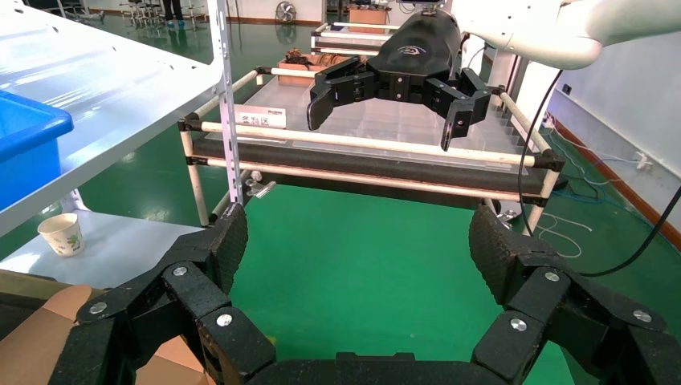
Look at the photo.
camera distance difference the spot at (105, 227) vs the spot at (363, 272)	42.0 cm
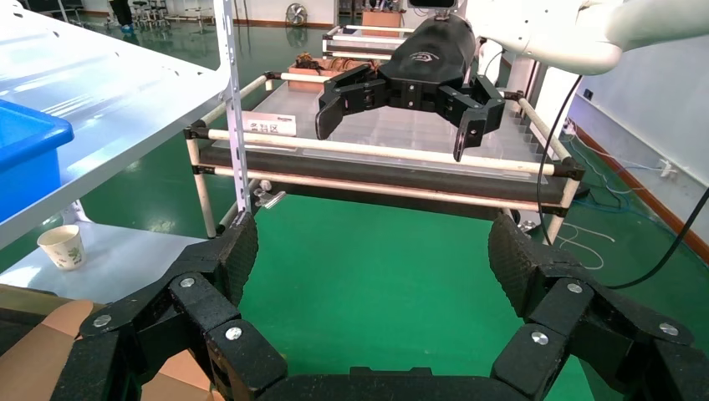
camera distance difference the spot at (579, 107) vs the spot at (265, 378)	371.7 cm
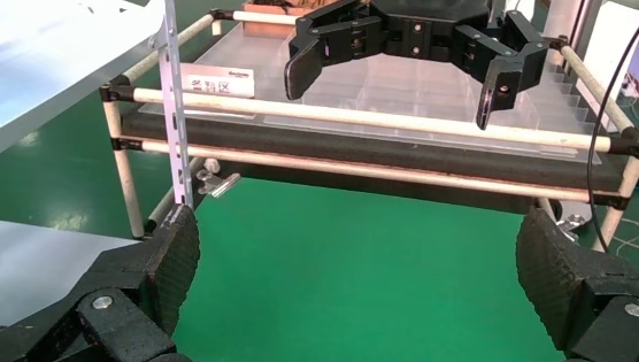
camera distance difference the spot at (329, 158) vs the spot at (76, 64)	60.7 cm
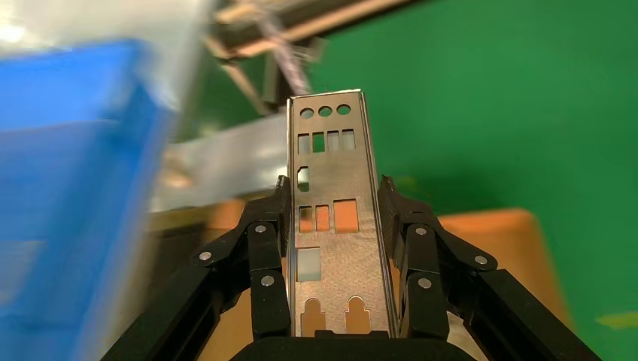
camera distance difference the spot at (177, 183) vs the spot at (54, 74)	74.7 cm
